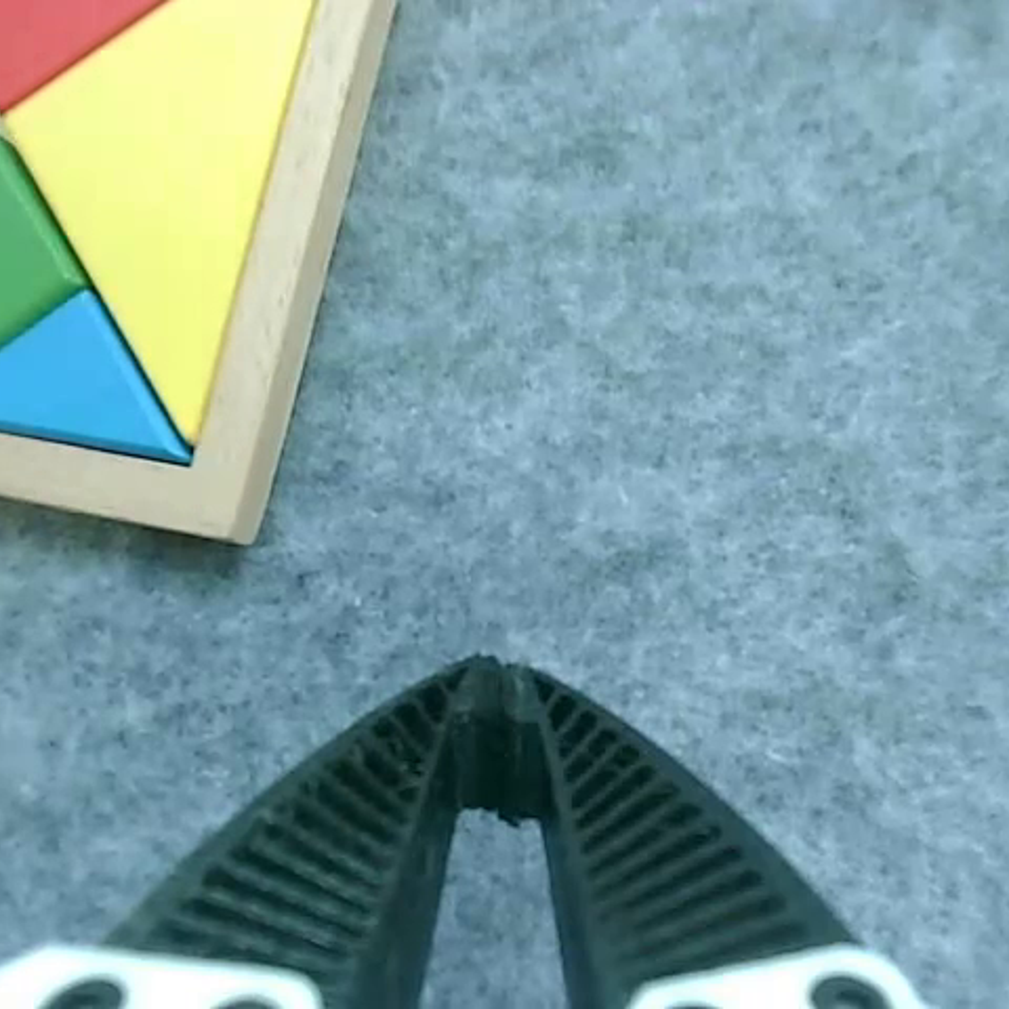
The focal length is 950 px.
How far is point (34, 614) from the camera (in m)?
0.153
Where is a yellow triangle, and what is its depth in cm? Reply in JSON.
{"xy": [148, 146], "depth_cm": 15.3}
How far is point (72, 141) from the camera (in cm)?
15.5
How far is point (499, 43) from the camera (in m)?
0.159
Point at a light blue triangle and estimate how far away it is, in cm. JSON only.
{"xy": [64, 383], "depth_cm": 14.8}
